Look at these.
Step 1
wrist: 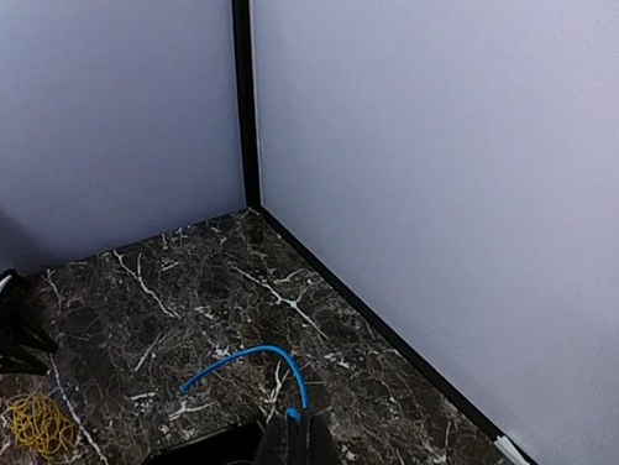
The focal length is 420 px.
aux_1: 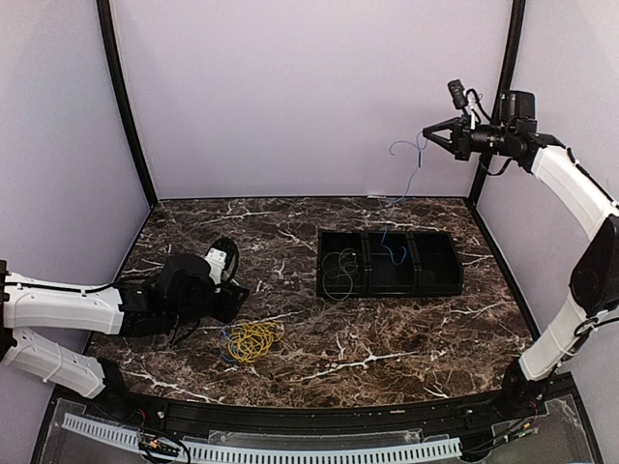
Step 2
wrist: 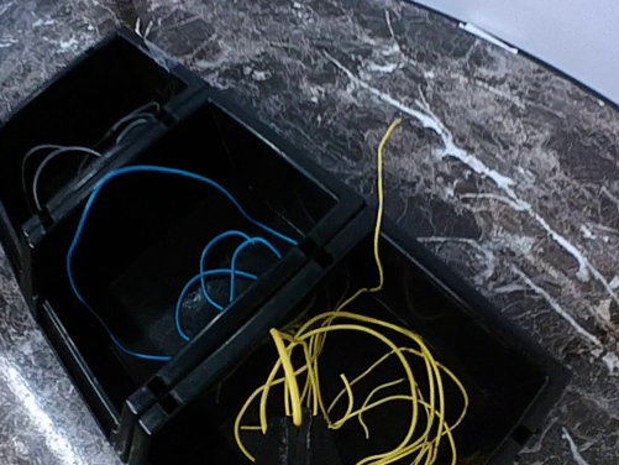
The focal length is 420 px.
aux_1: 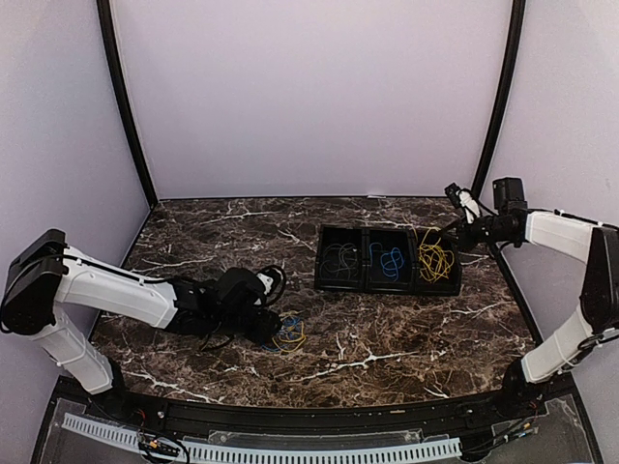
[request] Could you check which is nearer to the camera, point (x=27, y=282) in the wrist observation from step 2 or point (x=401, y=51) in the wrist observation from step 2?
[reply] point (x=27, y=282) in the wrist observation from step 2
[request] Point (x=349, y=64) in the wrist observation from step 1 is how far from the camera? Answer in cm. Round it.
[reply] roughly 61 cm
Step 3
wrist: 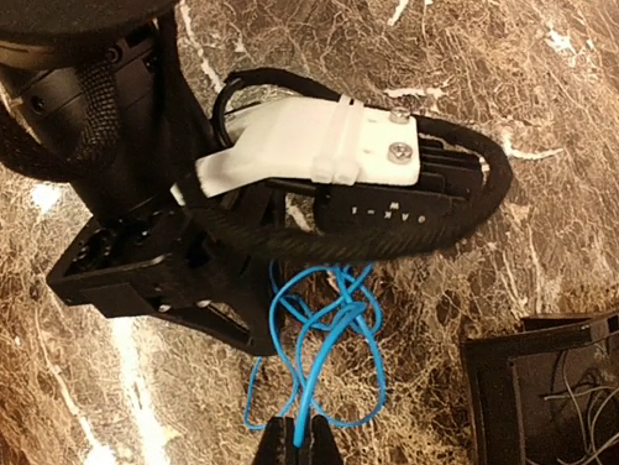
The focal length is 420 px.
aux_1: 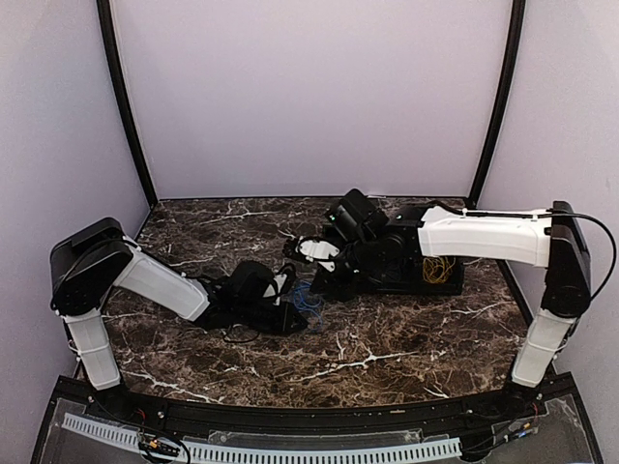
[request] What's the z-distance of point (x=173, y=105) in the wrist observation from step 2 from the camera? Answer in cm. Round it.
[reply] roughly 23 cm
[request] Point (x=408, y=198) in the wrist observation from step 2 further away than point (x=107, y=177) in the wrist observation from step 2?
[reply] yes
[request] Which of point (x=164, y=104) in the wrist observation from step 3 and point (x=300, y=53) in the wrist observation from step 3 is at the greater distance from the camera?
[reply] point (x=300, y=53) in the wrist observation from step 3
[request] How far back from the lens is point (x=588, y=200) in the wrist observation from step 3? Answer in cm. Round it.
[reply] roughly 24 cm
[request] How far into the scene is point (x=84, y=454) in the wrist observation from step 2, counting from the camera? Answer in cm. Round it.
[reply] roughly 22 cm
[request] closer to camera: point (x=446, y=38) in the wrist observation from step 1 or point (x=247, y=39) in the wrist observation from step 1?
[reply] point (x=446, y=38) in the wrist observation from step 1
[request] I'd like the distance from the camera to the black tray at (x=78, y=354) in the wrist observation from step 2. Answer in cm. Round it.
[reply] roughly 20 cm
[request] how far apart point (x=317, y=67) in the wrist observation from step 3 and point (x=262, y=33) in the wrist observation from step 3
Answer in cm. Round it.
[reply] roughly 4 cm
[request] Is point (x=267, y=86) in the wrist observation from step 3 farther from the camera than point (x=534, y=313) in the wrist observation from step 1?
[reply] no
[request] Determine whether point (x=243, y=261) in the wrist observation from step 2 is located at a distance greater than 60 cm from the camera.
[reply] no
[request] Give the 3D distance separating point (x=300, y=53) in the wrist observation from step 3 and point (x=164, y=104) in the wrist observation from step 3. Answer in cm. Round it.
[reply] roughly 15 cm
